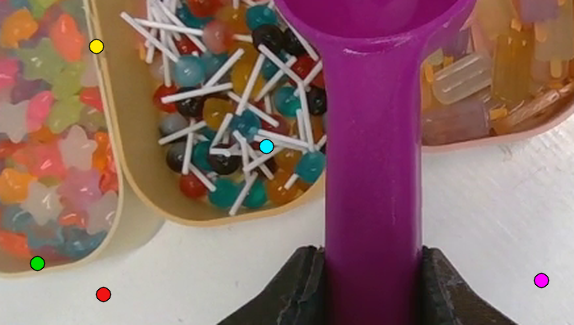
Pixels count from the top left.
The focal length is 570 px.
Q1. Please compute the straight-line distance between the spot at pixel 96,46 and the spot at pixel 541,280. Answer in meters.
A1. 0.220 meters.

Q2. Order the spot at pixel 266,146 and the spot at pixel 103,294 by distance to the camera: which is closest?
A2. The spot at pixel 266,146.

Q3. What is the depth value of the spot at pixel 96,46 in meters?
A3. 0.266 meters.

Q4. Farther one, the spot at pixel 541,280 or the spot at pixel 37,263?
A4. The spot at pixel 37,263.

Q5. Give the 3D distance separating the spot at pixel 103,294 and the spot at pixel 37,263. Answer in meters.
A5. 0.042 meters.

